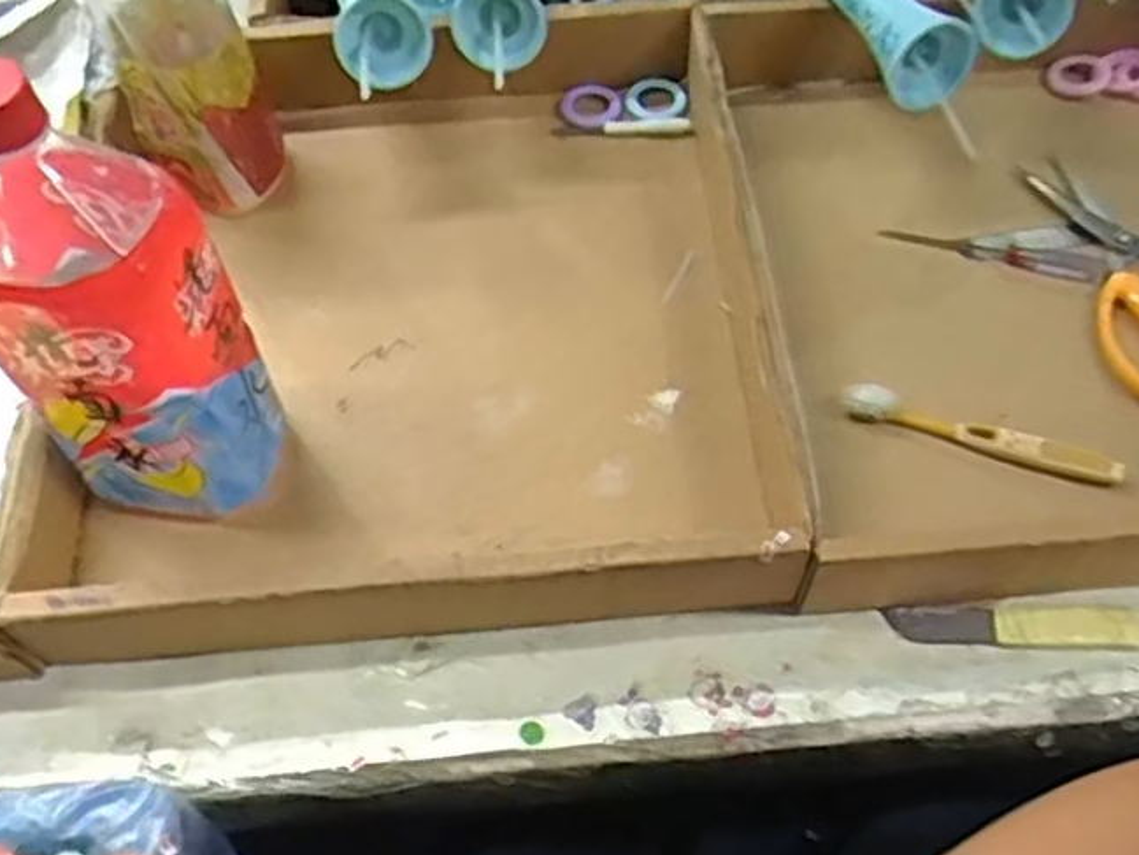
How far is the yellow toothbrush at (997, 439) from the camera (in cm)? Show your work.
Edge pixels: (842, 394), (1124, 476)
Physical span across the line of sight: about 14.7 cm
Span in pixels = sqrt((1124 - 842)^2 + (476 - 394)^2) = 294 px
Focal length: about 1090 px
Distance from the camera = focal length * physical span / span in pixels = 1090 * 14.7 / 294 = 54.5 cm
